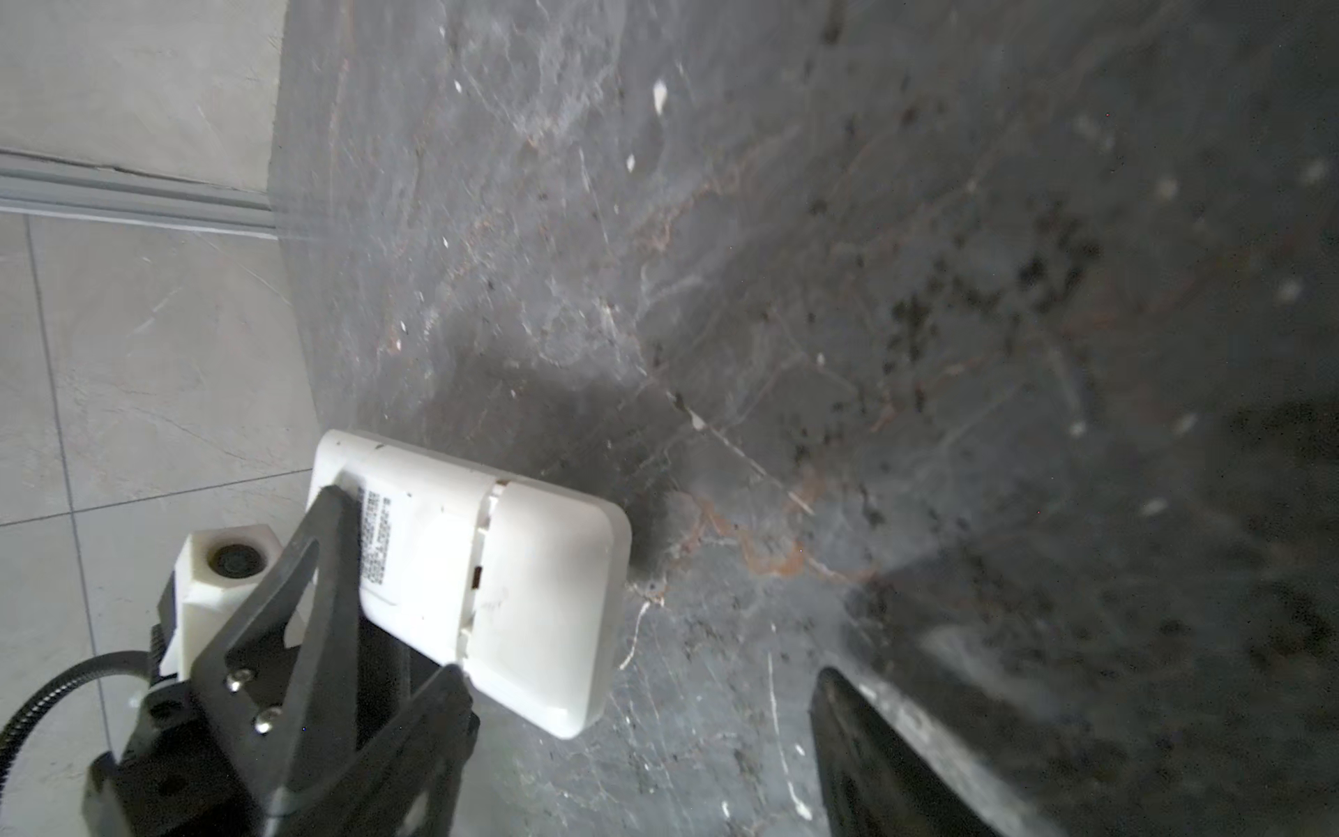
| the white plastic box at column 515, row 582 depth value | 12.2 centimetres |
